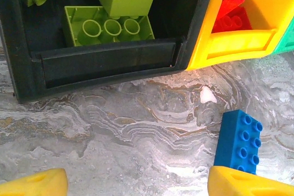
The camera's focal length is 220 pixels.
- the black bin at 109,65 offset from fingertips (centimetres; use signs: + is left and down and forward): [1.6, -3.4, 5.4]
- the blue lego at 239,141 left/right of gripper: right
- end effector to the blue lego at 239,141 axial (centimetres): 8.9
